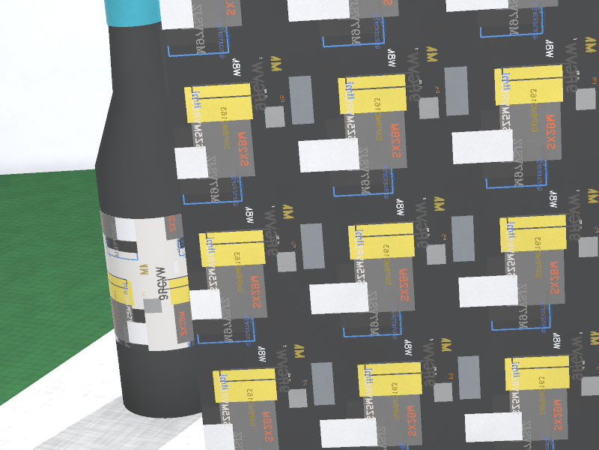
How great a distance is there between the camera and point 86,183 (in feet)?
12.796

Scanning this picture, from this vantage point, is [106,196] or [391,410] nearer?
[391,410]

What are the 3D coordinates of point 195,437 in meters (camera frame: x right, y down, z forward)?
(-0.056, 0.113, 0.818)

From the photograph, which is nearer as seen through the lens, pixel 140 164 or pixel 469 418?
pixel 469 418

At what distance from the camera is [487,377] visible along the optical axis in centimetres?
66.4

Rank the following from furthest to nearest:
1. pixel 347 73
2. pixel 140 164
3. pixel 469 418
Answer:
pixel 140 164 → pixel 469 418 → pixel 347 73

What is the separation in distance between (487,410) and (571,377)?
0.039 metres

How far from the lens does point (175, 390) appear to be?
838 millimetres

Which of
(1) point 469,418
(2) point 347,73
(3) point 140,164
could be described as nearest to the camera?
(2) point 347,73

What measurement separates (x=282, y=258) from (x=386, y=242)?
0.147 feet

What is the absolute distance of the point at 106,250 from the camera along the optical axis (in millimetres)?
832

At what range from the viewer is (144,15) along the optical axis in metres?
0.791

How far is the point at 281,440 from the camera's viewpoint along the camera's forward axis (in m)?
0.679

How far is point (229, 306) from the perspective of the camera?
0.661 meters

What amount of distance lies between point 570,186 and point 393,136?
0.076m

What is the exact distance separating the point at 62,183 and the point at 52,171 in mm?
127

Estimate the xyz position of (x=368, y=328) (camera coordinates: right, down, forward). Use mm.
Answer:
(29, 45, 660)

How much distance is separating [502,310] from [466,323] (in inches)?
0.64

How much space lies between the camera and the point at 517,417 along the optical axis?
669mm

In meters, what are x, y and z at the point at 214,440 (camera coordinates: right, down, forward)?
(-0.038, 0.095, 0.682)

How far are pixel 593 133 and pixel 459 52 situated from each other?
6.5 cm

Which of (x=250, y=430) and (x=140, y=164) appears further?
(x=140, y=164)

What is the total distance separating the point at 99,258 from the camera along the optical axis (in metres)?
3.330
